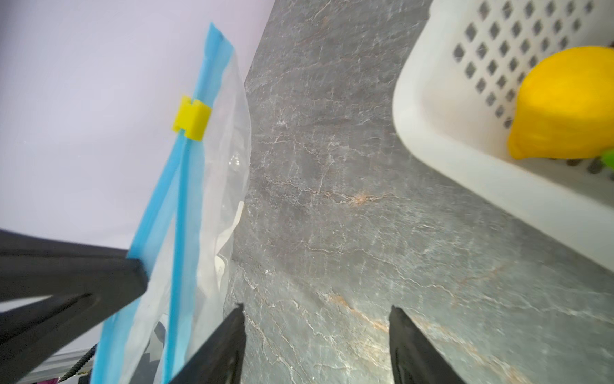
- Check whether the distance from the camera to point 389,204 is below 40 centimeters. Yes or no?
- Yes
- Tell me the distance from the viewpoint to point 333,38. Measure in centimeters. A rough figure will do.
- About 34 centimeters
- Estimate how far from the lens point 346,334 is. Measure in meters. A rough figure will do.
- About 0.23 meters
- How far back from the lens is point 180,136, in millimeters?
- About 92 millimeters
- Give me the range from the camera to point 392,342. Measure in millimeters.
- About 91 millimeters
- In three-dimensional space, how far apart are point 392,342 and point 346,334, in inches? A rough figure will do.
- About 6 inches
